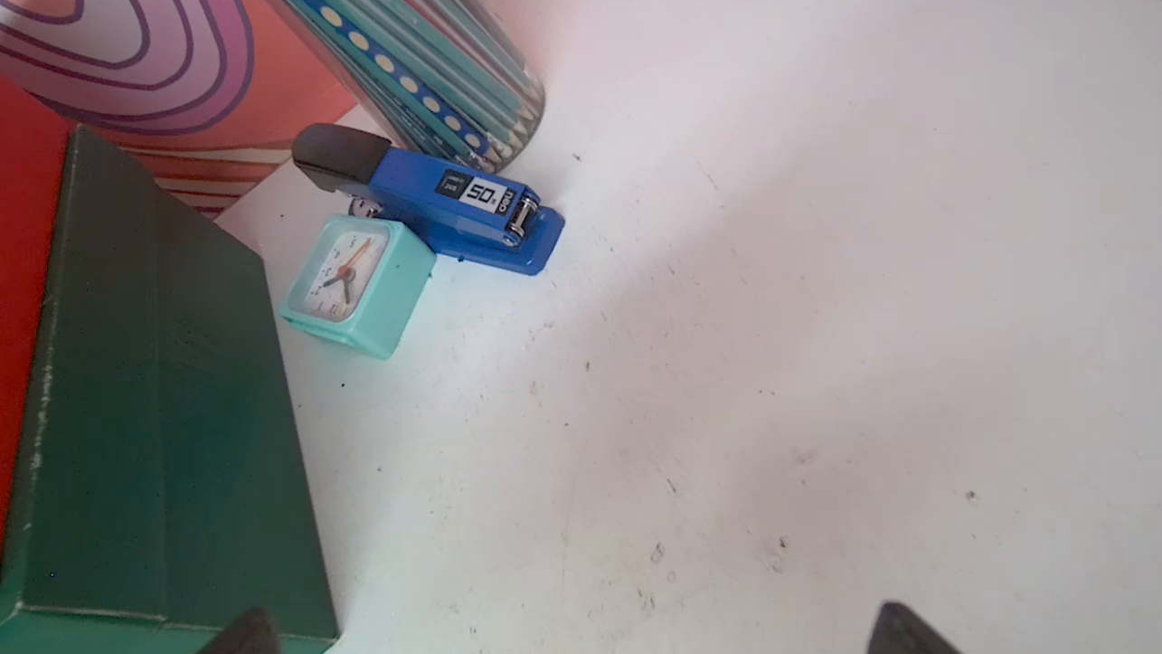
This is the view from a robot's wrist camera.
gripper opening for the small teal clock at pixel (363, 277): 6.3 cm
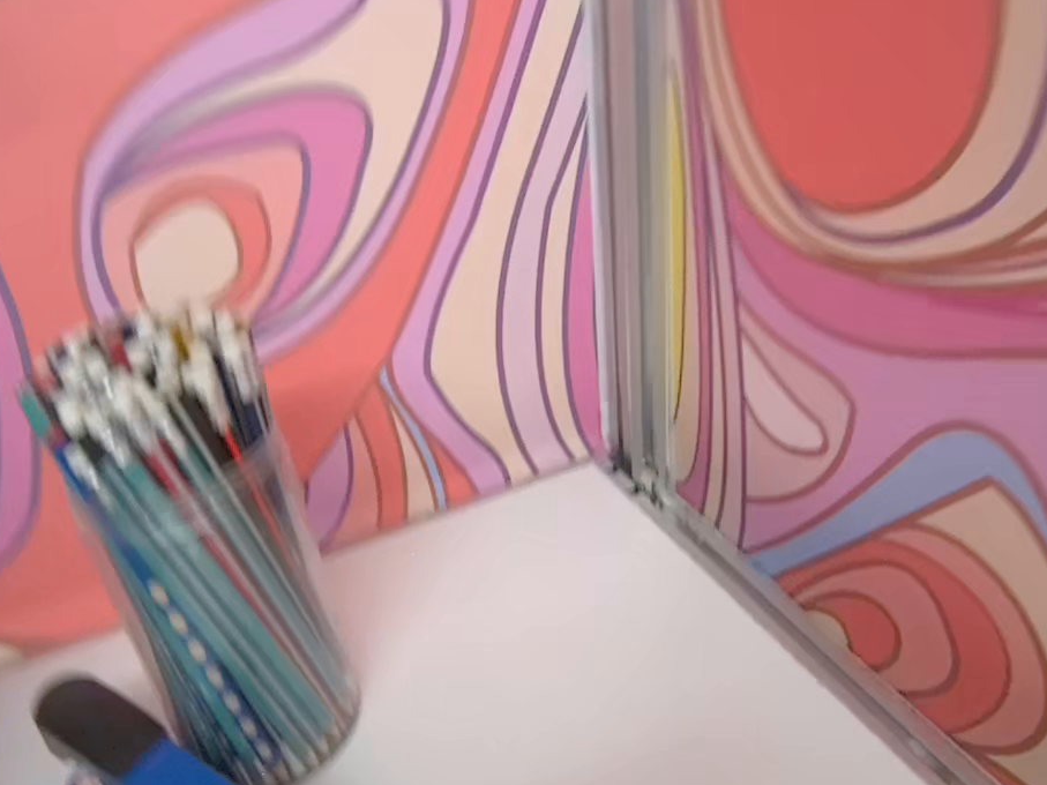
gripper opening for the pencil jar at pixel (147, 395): 7.7 cm
